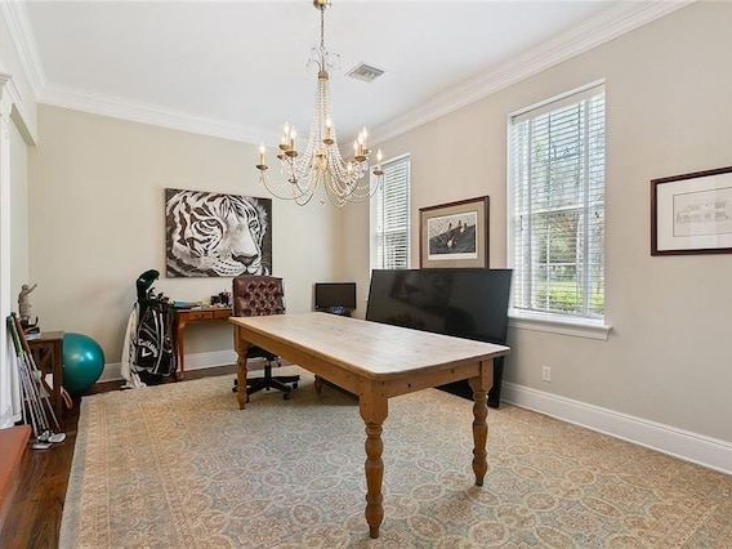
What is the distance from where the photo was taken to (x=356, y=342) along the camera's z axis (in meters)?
2.31

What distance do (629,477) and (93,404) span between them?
3926 mm

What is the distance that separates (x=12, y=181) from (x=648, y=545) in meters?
4.66

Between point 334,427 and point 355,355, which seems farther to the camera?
point 334,427

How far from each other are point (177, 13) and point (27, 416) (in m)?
3.08

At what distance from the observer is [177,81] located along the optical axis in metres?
3.64

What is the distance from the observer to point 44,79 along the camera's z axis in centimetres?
355

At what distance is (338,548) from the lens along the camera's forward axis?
64.3 inches

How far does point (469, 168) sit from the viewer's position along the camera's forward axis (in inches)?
150

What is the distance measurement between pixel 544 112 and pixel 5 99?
3916 mm

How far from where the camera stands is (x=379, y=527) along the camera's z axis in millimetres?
1743

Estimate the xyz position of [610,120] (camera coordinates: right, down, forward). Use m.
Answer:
(1.71, -1.08, 2.82)

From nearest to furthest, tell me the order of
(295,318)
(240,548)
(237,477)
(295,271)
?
(240,548), (237,477), (295,318), (295,271)

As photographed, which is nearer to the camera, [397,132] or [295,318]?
[295,318]

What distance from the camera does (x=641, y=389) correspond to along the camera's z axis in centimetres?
266

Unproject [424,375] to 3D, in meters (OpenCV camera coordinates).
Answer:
(0.27, 0.47, 1.86)

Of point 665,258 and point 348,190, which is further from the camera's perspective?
point 348,190

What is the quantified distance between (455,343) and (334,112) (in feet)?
10.6

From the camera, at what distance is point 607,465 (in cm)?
236

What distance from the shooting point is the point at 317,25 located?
2817 mm

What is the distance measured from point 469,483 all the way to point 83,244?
4.14 m

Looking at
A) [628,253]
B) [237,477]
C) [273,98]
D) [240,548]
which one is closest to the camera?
[240,548]

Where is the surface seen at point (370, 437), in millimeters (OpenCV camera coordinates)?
(18, 718, 1737)
